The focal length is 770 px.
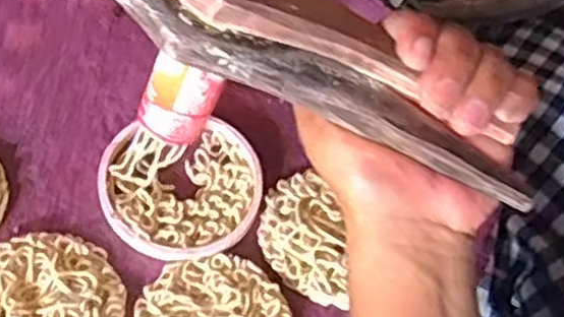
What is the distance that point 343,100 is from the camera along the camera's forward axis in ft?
1.084

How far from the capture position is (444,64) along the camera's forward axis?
31.9 centimetres

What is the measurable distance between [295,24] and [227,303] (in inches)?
5.72

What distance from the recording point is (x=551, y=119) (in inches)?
20.47

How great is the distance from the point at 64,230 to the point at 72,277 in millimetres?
31

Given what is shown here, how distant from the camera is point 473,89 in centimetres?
31.8

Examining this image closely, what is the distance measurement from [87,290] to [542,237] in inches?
11.37

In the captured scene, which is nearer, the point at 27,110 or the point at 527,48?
the point at 27,110

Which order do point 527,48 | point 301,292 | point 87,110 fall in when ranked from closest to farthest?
point 301,292 < point 87,110 < point 527,48

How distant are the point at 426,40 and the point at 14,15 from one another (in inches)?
10.40

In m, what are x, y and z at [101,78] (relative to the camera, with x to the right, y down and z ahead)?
(-0.108, -0.048, 0.446)

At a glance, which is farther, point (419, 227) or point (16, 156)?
point (16, 156)

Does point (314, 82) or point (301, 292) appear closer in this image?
point (314, 82)

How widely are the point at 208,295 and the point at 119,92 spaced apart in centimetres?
13.6

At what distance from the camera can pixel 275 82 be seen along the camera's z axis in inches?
12.84

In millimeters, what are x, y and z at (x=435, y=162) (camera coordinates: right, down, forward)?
(63, 1, 335)

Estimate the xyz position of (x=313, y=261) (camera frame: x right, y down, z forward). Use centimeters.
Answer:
(1.5, 5.3, 39.8)

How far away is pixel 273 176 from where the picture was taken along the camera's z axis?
0.425 metres

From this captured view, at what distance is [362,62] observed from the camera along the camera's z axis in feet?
1.063

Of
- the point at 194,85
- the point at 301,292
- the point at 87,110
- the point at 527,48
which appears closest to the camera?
the point at 194,85

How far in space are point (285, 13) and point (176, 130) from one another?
0.090 meters

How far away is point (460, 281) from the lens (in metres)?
0.342

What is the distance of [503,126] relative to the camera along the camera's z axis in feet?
1.071
